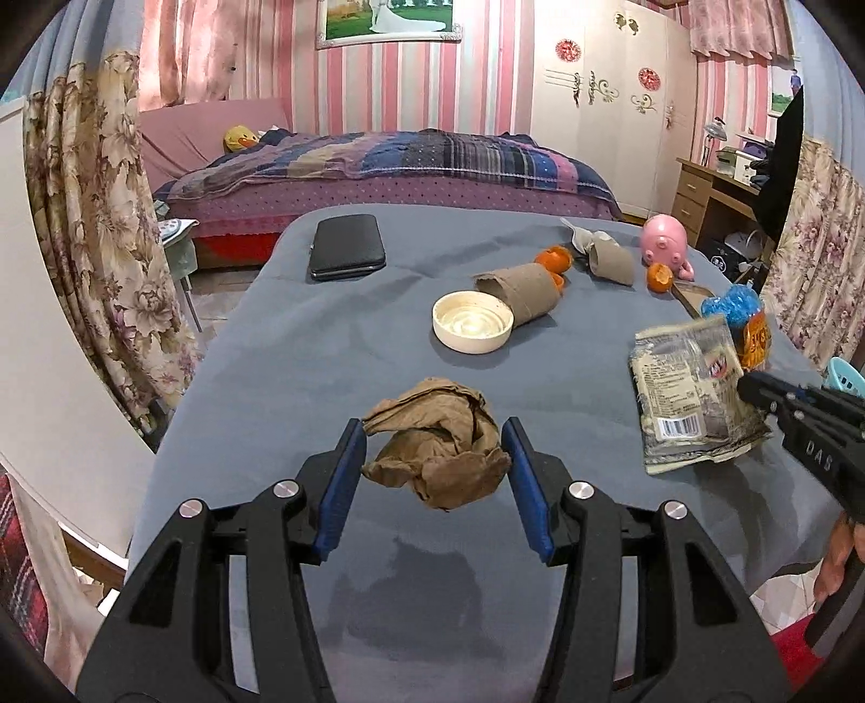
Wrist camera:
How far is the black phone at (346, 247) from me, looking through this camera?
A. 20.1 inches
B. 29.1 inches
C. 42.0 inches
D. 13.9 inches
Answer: D.
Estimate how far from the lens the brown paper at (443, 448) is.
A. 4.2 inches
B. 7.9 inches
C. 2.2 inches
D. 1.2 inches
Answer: A.
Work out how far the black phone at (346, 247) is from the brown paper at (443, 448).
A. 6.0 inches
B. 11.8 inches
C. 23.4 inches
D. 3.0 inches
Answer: B.
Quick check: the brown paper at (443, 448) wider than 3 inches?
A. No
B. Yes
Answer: A.
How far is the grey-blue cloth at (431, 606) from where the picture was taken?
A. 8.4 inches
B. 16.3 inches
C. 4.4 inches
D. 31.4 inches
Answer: C.
